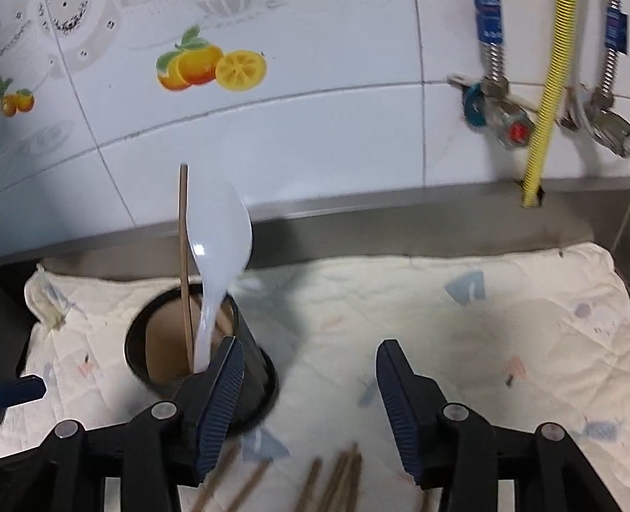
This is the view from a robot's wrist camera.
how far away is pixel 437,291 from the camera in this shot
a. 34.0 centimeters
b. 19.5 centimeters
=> a
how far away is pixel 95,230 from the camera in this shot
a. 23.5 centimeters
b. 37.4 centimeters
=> b
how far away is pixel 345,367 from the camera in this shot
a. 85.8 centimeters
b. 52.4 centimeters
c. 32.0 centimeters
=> c
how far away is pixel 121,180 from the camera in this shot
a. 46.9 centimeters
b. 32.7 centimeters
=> b
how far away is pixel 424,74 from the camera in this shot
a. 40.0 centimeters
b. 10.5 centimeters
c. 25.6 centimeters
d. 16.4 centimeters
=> c
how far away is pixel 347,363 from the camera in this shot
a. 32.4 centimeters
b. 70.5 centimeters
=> a
